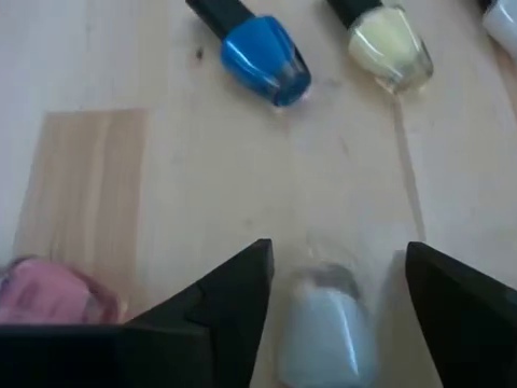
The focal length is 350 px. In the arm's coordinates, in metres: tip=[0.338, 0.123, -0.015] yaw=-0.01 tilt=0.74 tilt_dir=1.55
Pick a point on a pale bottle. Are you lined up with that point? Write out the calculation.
Pale bottle: at (327, 317)
Spot straight below the gripper: (338, 258)
Error right in the picture ≈ -0.005 m
Error up in the picture ≈ -0.018 m
Picture right, in the arm's axes = (cos(yaw), sin(yaw)) = (cos(-0.01), sin(-0.01)) = (1.000, -0.010)
Picture up, in the arm's axes = (-sin(yaw), cos(yaw)) = (0.010, 1.000)
Move = error right * picture right + error up * picture up = -0.005 * (1.000, -0.010) + (-0.018) * (0.010, 1.000) = (-0.005, -0.018) m
New position = tip + move = (0.338, 0.123) + (-0.005, -0.018) = (0.333, 0.105) m
Length of the move = sqrt((-0.005)^2 + (-0.018)^2) = 0.019 m
Lined up (within 0.02 m)? 0.019 < 0.02, so yes
